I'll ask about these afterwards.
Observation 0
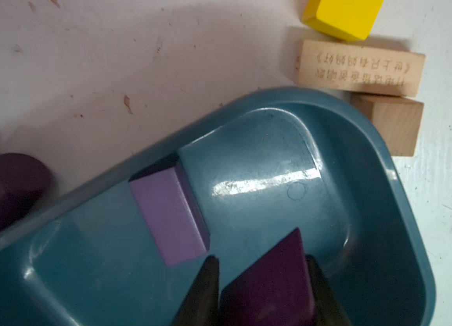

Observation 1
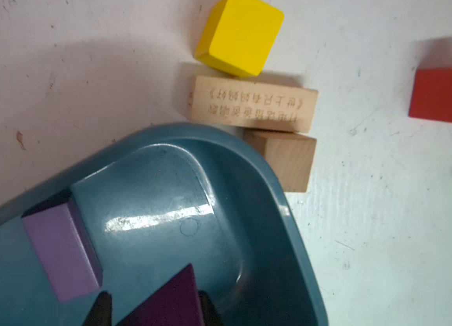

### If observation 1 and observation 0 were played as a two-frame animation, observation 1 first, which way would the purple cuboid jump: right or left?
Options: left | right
right

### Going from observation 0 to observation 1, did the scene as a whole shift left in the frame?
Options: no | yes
yes

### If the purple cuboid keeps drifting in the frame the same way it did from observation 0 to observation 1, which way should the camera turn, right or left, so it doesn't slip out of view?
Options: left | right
left

